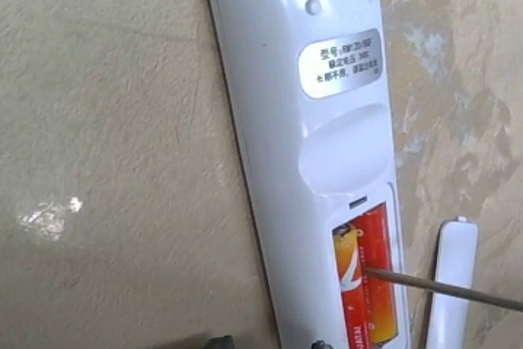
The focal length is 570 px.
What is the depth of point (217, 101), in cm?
13.4
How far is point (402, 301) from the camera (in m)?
0.177
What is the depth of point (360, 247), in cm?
15.4
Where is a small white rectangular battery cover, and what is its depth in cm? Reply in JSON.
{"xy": [452, 333], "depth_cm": 22.7}
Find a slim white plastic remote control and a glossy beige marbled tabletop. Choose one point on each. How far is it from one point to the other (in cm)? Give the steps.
Slim white plastic remote control: at (293, 98), depth ~ 12.6 cm
Glossy beige marbled tabletop: at (47, 126), depth ~ 10.9 cm
Difference across the image ~ 4.8 cm
Depth difference = 12.6 - 10.9 = 1.7 cm
Distance = sqrt(difference across the image**2 + depth difference**2) = sqrt(4.8**2 + 1.7**2) = 5.1 cm
